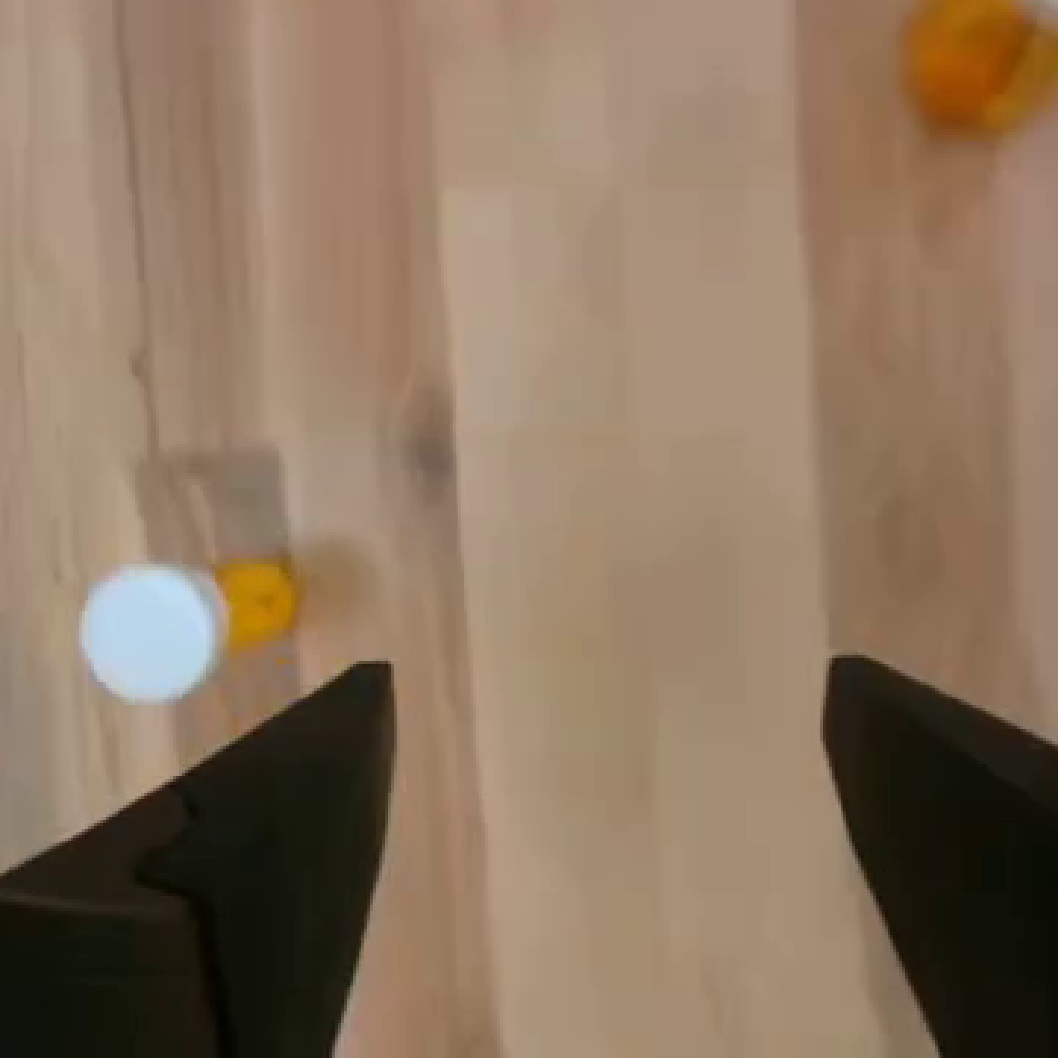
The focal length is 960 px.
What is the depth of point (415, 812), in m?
0.240
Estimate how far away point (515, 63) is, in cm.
23.0
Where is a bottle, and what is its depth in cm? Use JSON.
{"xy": [997, 54], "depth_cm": 21.7}
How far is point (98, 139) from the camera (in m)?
0.237
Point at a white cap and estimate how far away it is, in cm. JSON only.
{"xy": [154, 618], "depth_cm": 17.7}
